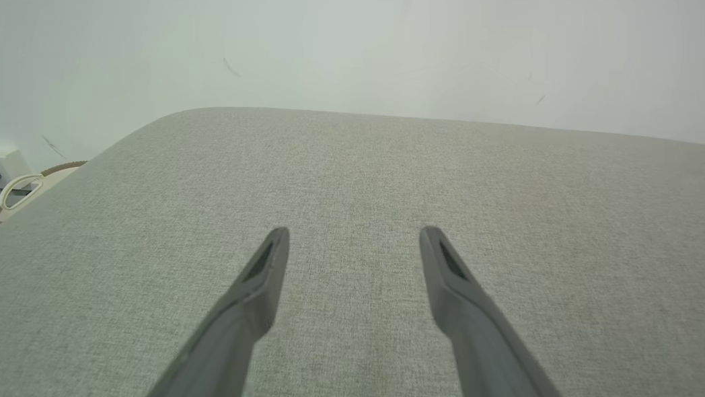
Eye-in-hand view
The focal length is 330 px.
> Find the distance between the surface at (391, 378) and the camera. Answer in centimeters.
14.8
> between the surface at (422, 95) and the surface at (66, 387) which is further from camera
surface at (422, 95)
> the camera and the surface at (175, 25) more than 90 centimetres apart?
Nope.
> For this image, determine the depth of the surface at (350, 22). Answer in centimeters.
53.6
